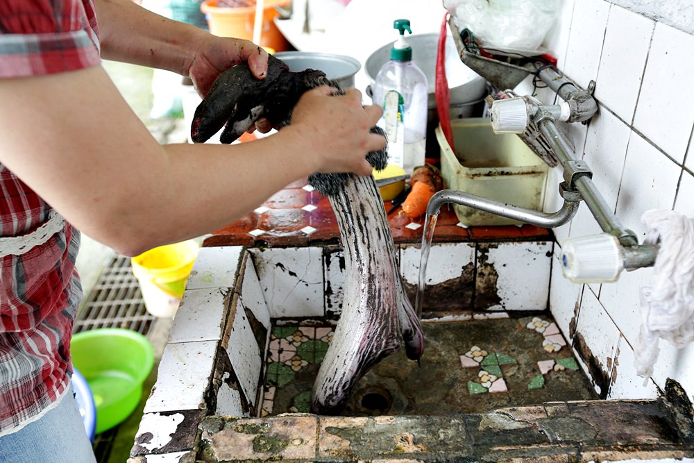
Prompt: Report the depth value at the clear plastic bottle located at x=403, y=103.
Response: Around 122.2 centimeters

Prompt: Would you say the chrome faucet pipe located at x=507, y=207 sits under 50 centimeters away from the camera?
Response: No

Prompt: Let me check the distance from the carrot located at x=422, y=190 to the chrome faucet pipe located at x=507, y=207.
Response: Around 23.8 centimeters

Prompt: does the white plastic tub located at x=491, y=170 sit further than 60 centimeters away from the lens
Response: Yes

Prompt: how far away is the white plastic tub located at x=491, y=170 from the clear plastic bottle located at x=403, y=103
Response: Around 21.7 centimeters

Prompt: Is the carrot located at x=422, y=190 nearer the camera than the metal pot located at x=323, y=64, or is it the reverse?
Response: The carrot

Prompt: From where the camera is, is pixel x=663, y=105 the more distant one compared to pixel x=212, y=256?
Response: No

Prompt: Tell me the distance between pixel x=536, y=250 and the metal pot located at x=323, y=64.
Response: Around 51.3 centimeters

